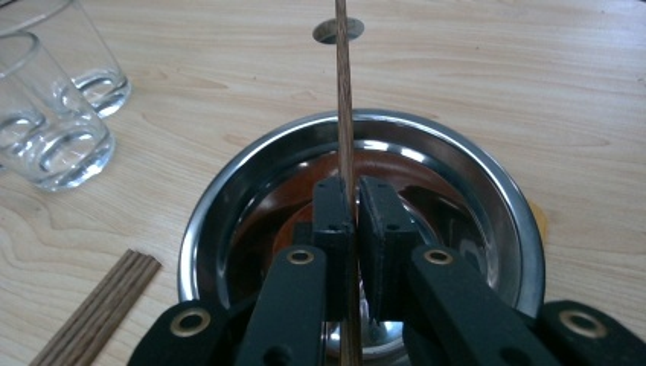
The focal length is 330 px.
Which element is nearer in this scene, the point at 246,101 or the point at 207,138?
the point at 207,138

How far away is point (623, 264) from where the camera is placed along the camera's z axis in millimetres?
153

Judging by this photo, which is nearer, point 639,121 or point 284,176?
point 284,176

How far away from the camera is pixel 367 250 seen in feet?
0.276

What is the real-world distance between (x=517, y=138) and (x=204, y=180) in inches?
8.03

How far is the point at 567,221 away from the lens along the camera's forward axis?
0.169 metres

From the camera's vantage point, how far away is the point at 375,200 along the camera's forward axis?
0.290 ft

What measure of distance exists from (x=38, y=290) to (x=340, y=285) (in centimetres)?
20.7

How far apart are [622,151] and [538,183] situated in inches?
2.15

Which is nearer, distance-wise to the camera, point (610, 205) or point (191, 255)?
point (191, 255)

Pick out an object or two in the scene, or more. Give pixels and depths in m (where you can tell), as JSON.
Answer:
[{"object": "thin chopstick", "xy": [342, 92]}, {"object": "steel bowl", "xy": [229, 199], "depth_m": 0.155}]

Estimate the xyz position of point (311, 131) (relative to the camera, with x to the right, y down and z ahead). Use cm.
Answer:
(-0.5, -2.6, 16.9)

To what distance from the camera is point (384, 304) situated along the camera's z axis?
0.255ft

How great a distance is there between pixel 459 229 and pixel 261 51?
25.4 centimetres

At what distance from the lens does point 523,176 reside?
0.189 metres

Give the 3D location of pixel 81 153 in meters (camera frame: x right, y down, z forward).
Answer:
(-0.170, -0.021, 0.232)

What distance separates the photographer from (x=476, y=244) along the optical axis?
0.138 m

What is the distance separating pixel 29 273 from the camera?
0.655 feet
